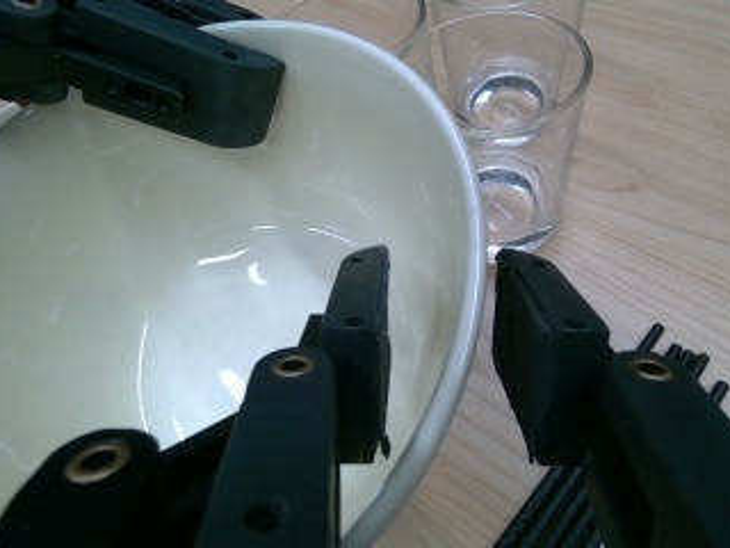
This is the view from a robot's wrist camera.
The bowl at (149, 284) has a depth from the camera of 5.7 inches.
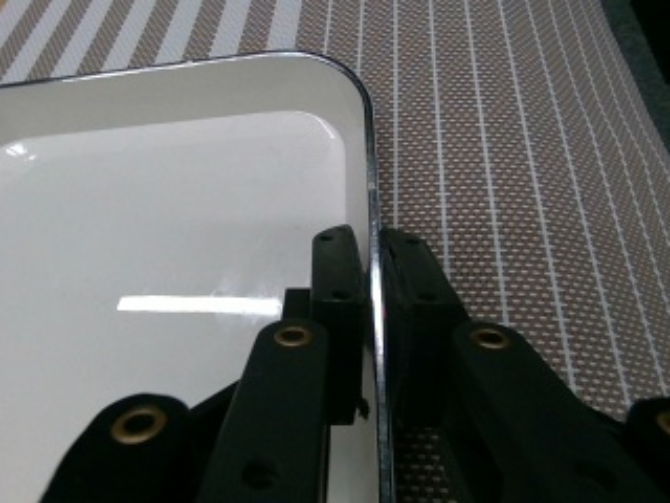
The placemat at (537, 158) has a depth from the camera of 5.2 inches.
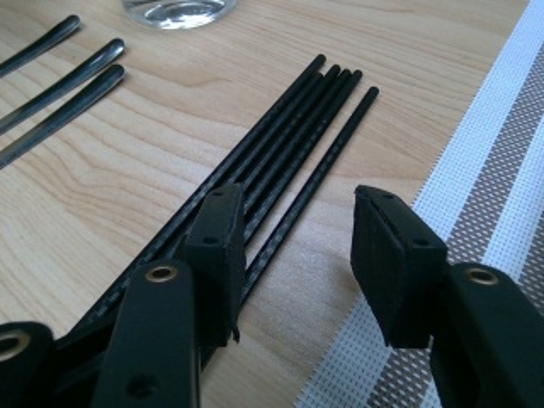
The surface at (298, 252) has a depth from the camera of 4.6 inches.
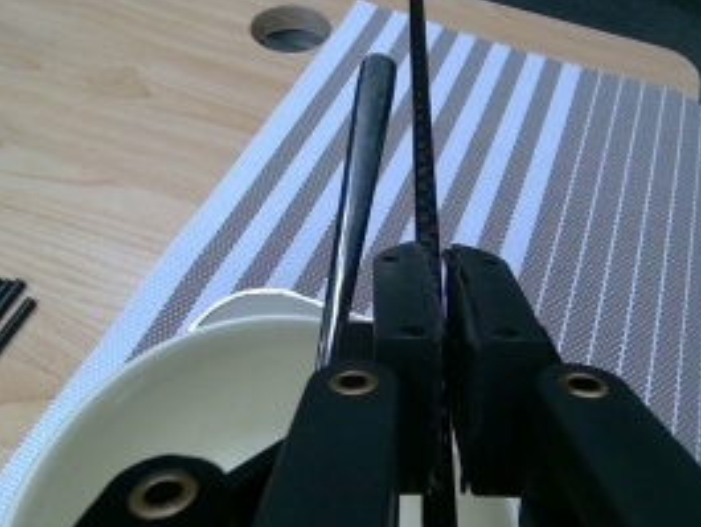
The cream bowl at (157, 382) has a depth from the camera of 6.6 inches.
